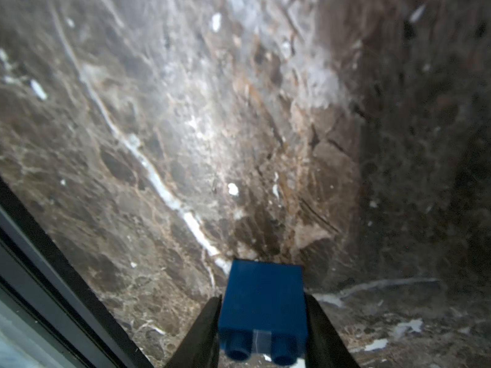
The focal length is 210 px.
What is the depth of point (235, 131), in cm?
7.0
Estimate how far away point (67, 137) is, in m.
0.08
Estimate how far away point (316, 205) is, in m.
0.08
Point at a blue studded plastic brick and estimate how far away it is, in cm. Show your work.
Pixel: (262, 322)
Opposite edges: (221, 308), (305, 317)
Span in pixels = √((305 − 221)² + (317 − 308)²) = 84 px
Real span ≈ 3.2 cm
Depth = focal length × real span / span in pixels = 210 × 3.2 / 84 = 8.0 cm
